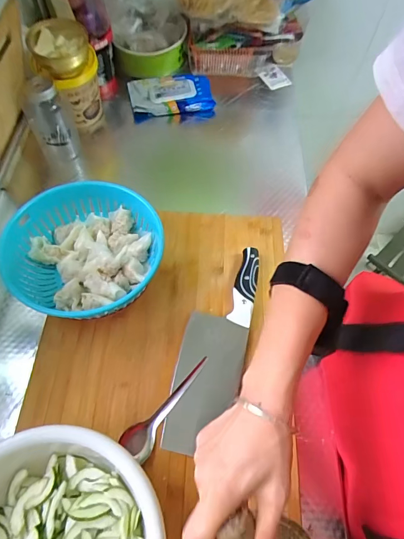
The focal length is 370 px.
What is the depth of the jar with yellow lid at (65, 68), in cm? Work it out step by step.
Edge pixels: (47, 19), (95, 131)
True span across the line of sight ≈ 23.1 cm
Apparent span = √((95 - 47)² + (131 - 19)²) = 122 px
Depth = focal length · true span / apparent span = 370 · 23.1 / 122 = 70.1 cm
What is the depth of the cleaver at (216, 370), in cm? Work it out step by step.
Edge pixels: (252, 247), (164, 449)
True span across the line of sight ≈ 31.1 cm
Apparent span = √((252 - 164)² + (449 - 247)²) = 220 px
Depth = focal length · true span / apparent span = 370 · 31.1 / 220 = 52.3 cm
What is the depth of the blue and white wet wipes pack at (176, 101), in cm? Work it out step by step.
Edge pixels: (130, 102), (212, 94)
True span across the line of sight ≈ 17.9 cm
Apparent span = √((212 - 130)² + (102 - 94)²) = 82 px
Depth = focal length · true span / apparent span = 370 · 17.9 / 82 = 80.8 cm
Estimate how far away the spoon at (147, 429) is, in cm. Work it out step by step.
Edge pixels: (207, 356), (120, 444)
True span across the line of sight ≈ 15.8 cm
Apparent span = √((207 - 120)² + (444 - 356)²) = 124 px
Depth = focal length · true span / apparent span = 370 · 15.8 / 124 = 47.1 cm
